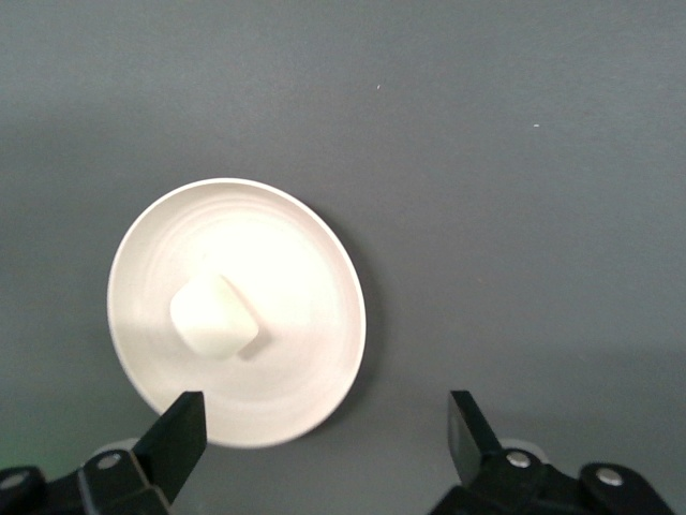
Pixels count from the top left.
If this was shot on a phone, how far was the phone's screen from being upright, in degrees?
78
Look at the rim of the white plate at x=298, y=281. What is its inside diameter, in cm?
19
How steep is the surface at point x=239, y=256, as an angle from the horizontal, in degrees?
2
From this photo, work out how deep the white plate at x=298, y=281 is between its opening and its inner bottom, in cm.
2
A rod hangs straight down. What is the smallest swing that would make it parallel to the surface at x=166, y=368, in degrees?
67
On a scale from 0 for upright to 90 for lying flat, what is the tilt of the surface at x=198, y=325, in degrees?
79
